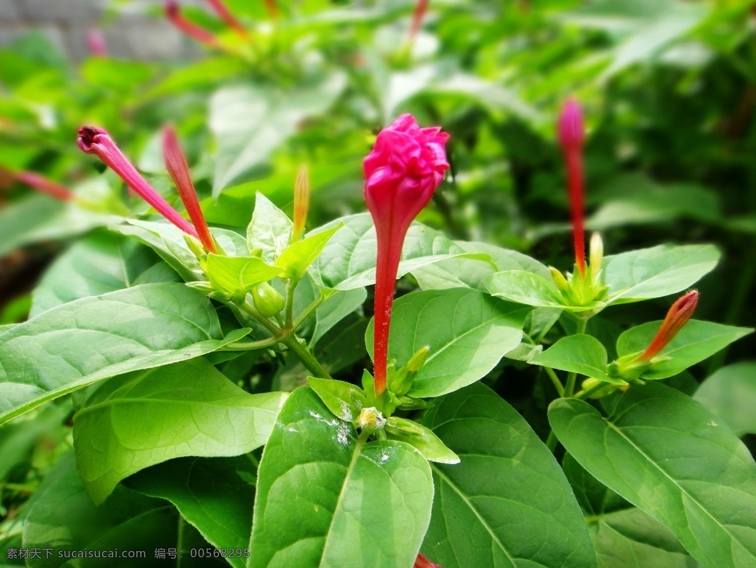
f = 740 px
Distance (the surface at [354, 401], the red flower tube at pixel [397, 209]):
35 millimetres
3D dist the surface at [461, 400] to the unopened flower bud at pixel [671, 324]:
39 millimetres
the green leaf at pixel [166, 421] distance to camera:
128 millimetres
viewer distance to the unopened flower bud at pixel [671, 324]:
130 millimetres
distance camera to the red flower tube at pixel [397, 209]:
123 millimetres
